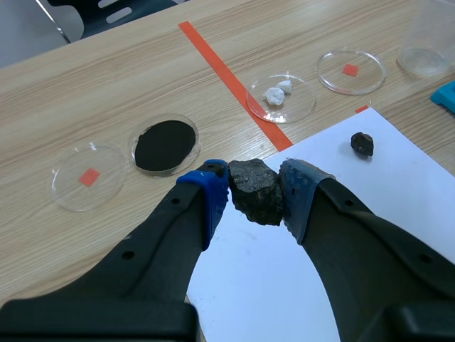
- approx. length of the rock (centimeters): 4
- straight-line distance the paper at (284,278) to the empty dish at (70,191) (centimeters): 26
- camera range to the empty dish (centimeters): 33
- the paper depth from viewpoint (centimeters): 26
